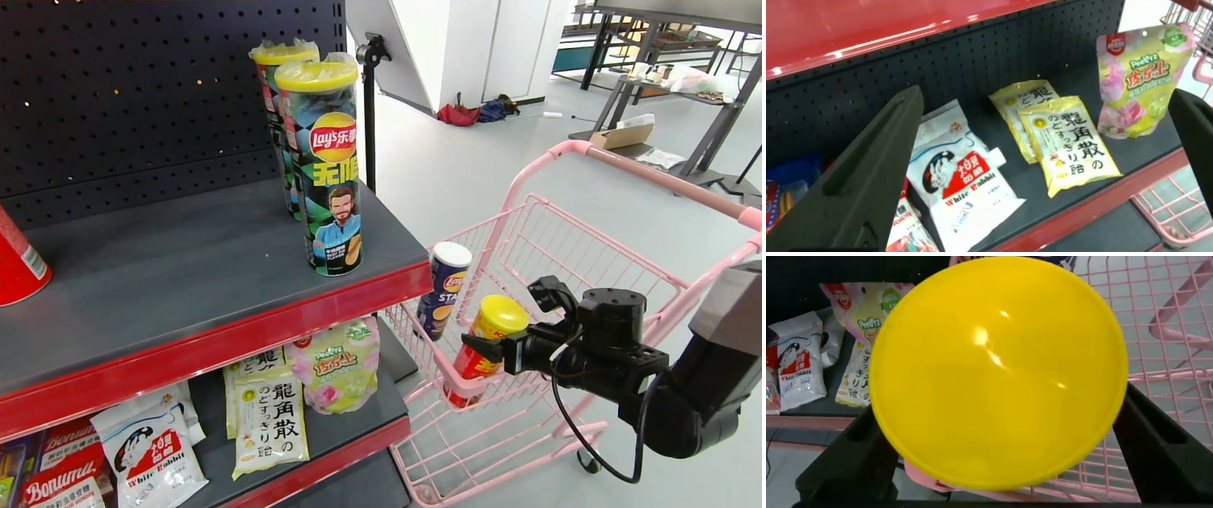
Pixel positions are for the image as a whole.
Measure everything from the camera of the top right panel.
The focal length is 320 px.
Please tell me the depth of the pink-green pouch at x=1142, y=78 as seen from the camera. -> That's 20.1in.
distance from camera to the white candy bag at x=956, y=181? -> The camera is 20.1in from the white candy bag at x=956, y=181.
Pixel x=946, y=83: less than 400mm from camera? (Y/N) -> N.
